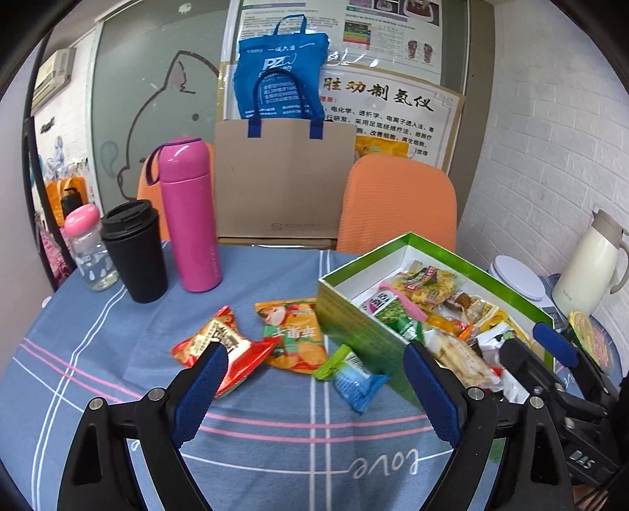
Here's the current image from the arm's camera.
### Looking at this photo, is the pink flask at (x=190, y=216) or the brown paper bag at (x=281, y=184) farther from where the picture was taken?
brown paper bag

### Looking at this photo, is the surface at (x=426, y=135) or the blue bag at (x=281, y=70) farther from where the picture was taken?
surface at (x=426, y=135)

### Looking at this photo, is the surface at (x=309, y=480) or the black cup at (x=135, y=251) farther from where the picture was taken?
black cup at (x=135, y=251)

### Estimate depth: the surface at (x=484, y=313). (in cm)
28.1

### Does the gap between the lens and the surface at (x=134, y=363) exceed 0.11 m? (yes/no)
Yes

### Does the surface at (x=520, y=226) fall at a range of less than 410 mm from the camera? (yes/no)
No

